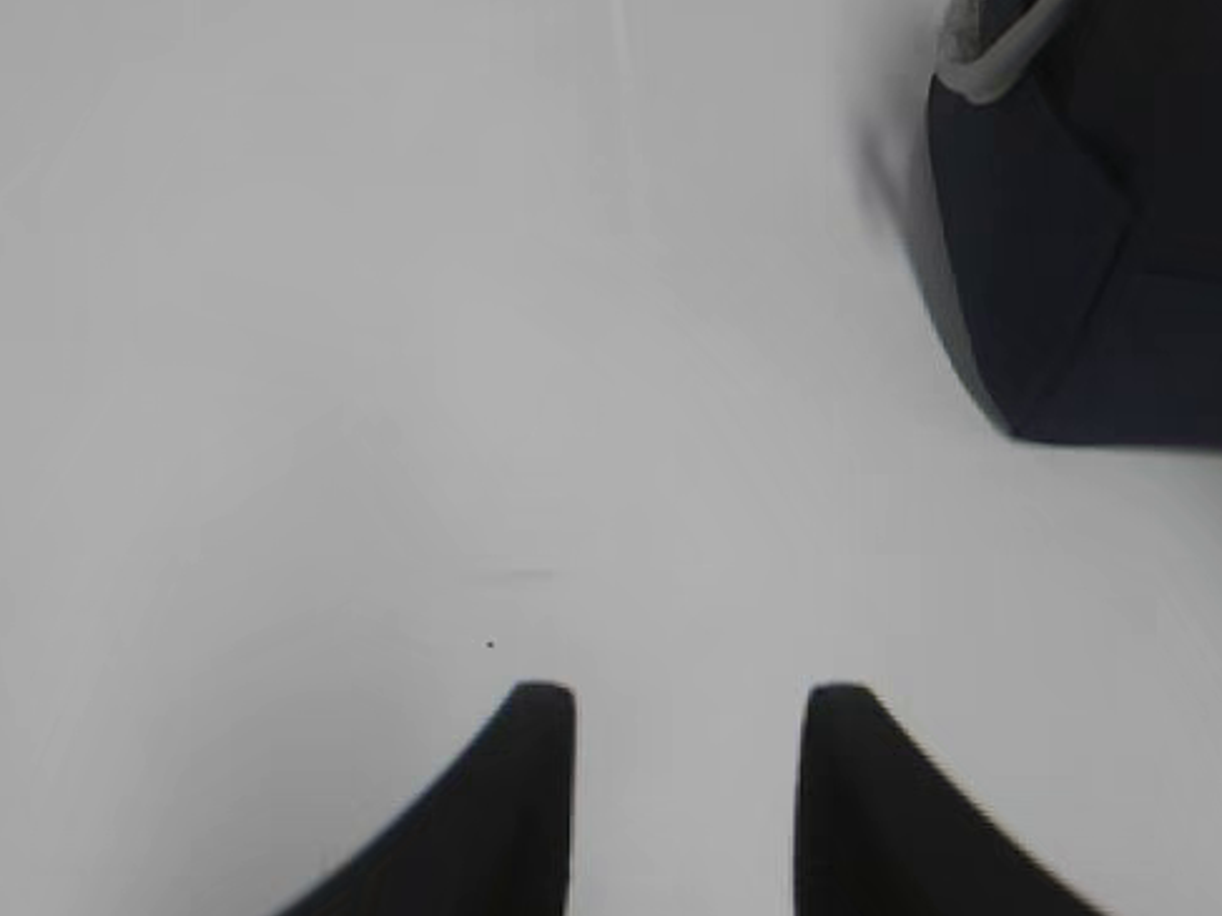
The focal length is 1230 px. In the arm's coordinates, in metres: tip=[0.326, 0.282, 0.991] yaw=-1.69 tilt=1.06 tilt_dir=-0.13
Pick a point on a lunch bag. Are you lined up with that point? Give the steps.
Lunch bag: at (1175, 191)
Where the gripper would land if lowered straight down: below the picture
Gap right in the picture ≈ 0.159 m
Gap up in the picture ≈ 0.273 m
Picture right, in the arm's axes = (cos(yaw), sin(yaw)) = (cos(-1.69), sin(-1.69)) = (-0.119, -0.993)
Picture up, in the arm's axes = (-sin(yaw), cos(yaw)) = (0.993, -0.119)
Move = gap right × picture right + gap up × picture up = 0.159 × (-0.119, -0.993) + 0.273 × (0.993, -0.119) = (0.252, -0.190) m
New position = tip + move = (0.326, 0.282) + (0.252, -0.190) = (0.578, 0.092) m
Length of the move = √(0.252² + (-0.190)²) = 0.316 m
Lined up (within 0.02 m)? 0.316 ≥ 0.02, so no
